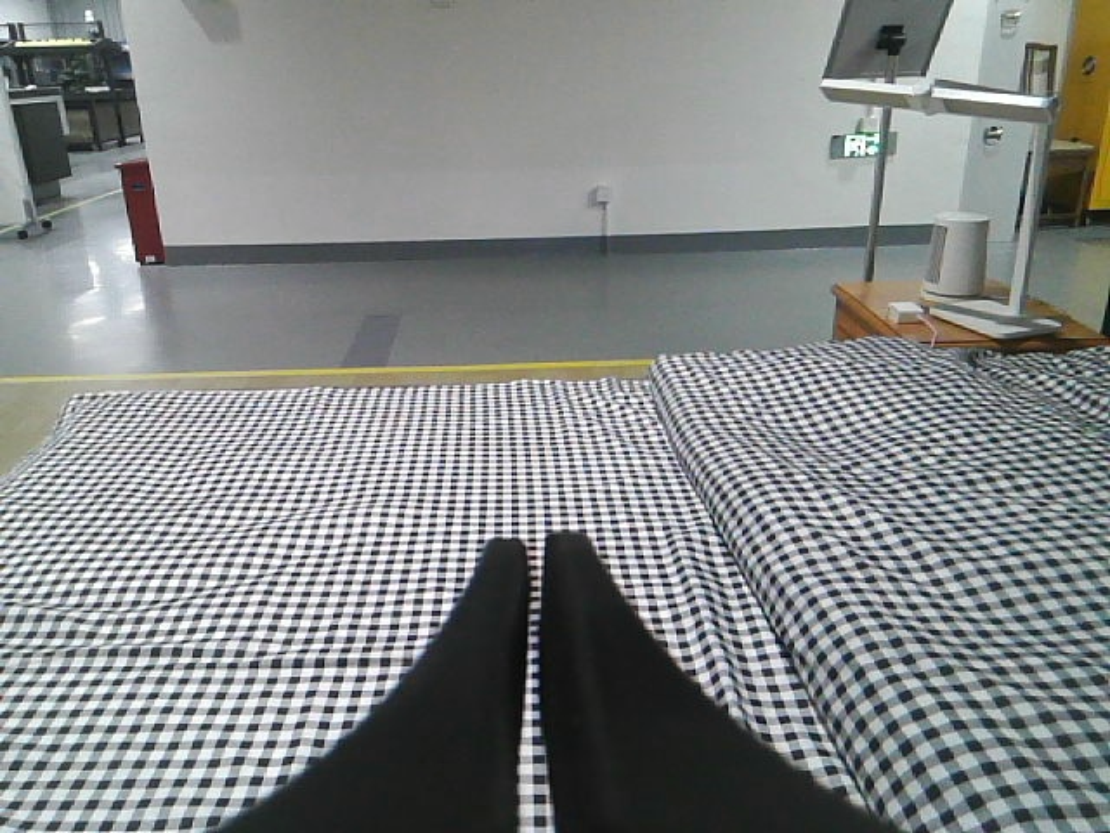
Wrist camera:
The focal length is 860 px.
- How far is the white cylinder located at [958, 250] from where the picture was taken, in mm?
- 1885 millimetres
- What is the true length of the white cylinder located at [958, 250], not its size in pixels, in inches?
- 7.1 inches
